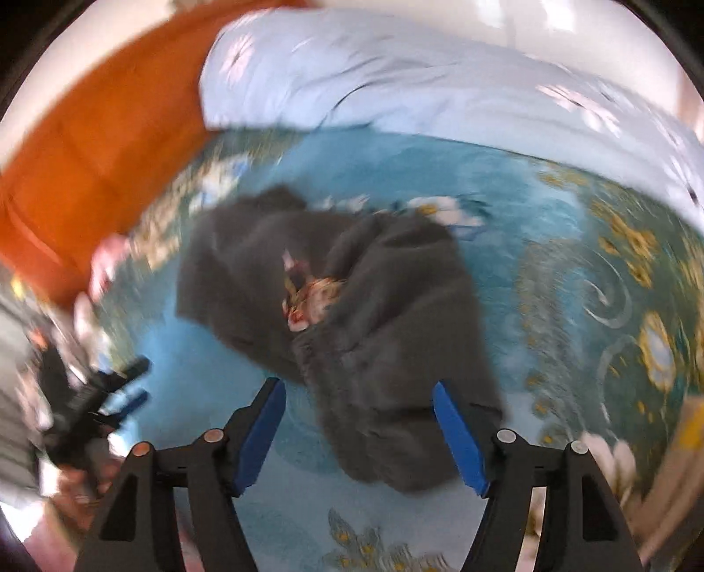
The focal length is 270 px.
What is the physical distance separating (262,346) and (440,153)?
14.46 inches

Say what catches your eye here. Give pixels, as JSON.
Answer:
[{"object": "orange wooden headboard", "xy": [83, 145]}]

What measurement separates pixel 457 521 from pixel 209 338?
0.326m

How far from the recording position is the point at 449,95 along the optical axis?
338 millimetres

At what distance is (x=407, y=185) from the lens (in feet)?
1.109

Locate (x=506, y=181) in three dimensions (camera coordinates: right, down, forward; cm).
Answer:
(20.6, -16.7, 29.9)

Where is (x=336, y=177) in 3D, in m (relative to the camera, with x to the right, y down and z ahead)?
(-0.029, -0.194, 0.385)

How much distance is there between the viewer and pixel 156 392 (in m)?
0.282

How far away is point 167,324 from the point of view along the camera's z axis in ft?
1.095

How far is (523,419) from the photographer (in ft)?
0.570

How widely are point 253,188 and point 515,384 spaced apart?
1.653 ft

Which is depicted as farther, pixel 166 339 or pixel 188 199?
pixel 188 199

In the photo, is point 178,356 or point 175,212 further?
point 175,212

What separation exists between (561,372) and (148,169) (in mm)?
1024

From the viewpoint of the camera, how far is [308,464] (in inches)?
7.83

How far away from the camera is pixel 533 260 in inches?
9.30

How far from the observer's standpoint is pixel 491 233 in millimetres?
268

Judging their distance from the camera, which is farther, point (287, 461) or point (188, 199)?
point (188, 199)
